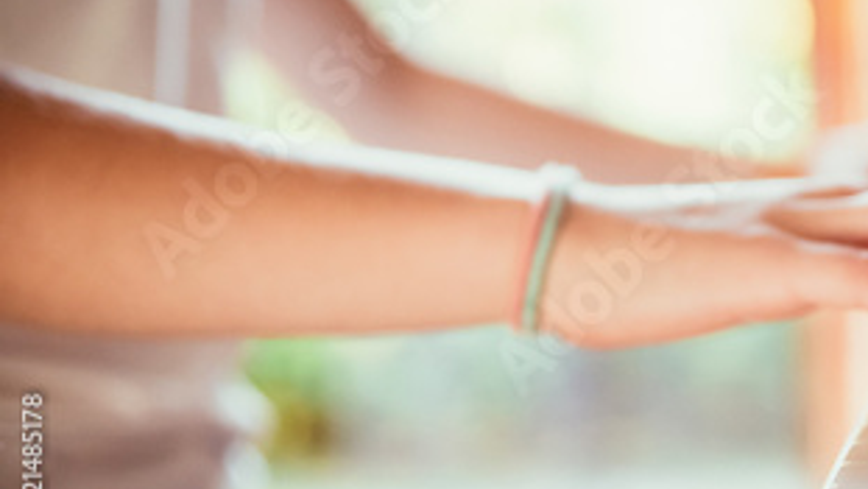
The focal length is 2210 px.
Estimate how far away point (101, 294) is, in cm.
58.9
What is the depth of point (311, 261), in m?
0.59
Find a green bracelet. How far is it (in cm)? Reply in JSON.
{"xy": [545, 241], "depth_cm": 58.8}
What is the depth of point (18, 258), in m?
0.58
